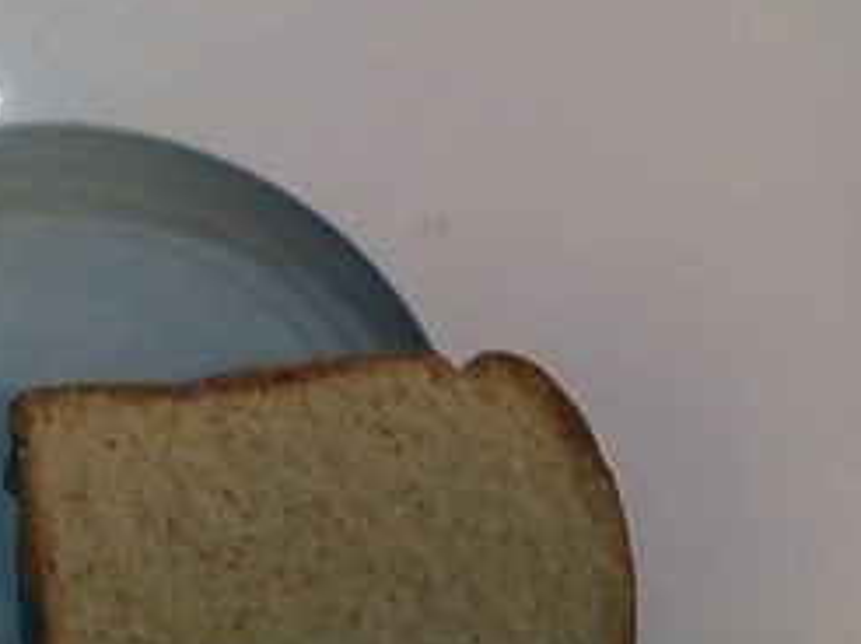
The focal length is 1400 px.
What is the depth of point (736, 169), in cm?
45.6
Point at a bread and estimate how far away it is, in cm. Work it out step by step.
Position in the image: (334, 586)
Edge pixels: (40, 637), (631, 575)
Size in pixels = sqrt((631 - 40)^2 + (637 - 575)^2) = 594 px
True size: about 13.5 cm
Distance = focal length * true size / size in pixels = 1400 * 13.5 / 594 = 31.8 cm
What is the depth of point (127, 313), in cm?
36.6
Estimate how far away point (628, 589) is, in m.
0.329
